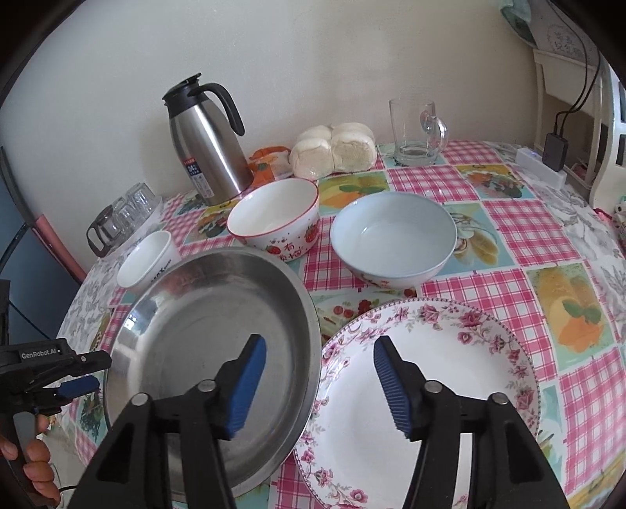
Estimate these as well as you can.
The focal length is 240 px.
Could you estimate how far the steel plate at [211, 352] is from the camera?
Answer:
19.8 cm
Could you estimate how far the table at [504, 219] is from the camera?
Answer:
24.1 cm
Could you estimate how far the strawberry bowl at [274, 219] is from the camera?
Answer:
32.7 cm
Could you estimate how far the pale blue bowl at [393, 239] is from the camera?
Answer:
23.2 cm
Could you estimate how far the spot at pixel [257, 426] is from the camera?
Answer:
14.9 cm
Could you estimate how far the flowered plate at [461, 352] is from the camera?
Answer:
16.3 cm
